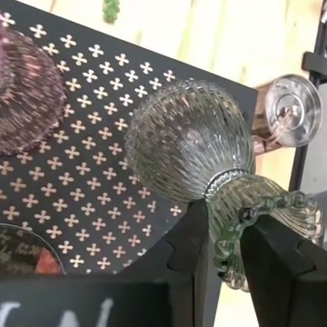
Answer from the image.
What is the forward (approach-axis) distance from the jaw tips to the olive-green ribbed holder seen at (188, 136) in centimetres? Spell it out. -> two centimetres
Left or right of the claw is the olive-green ribbed holder seen at (188, 136)? -> left
camera image wise should i go up or down to be aiming at the olive-green ribbed holder seen at (188, 136) -> up
